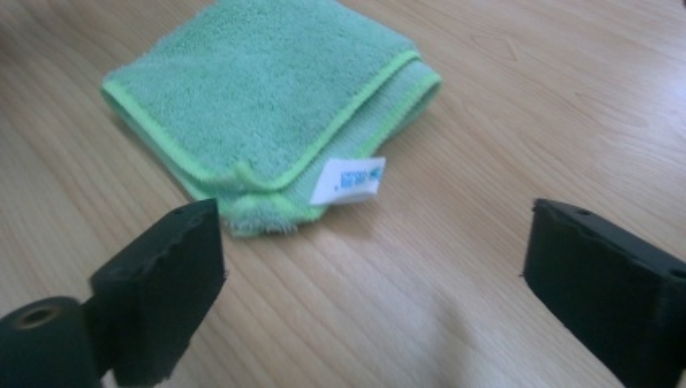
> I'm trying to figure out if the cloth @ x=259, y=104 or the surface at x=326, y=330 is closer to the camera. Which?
the surface at x=326, y=330
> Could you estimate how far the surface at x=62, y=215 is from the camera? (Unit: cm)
approx. 16.0 cm
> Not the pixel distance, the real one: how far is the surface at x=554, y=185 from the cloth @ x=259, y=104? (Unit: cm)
approx. 14.4 cm
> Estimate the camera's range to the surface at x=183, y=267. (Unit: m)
approx. 0.072 m
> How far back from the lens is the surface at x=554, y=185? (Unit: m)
approx. 0.163 m
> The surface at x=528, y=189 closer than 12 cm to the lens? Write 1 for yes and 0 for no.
0
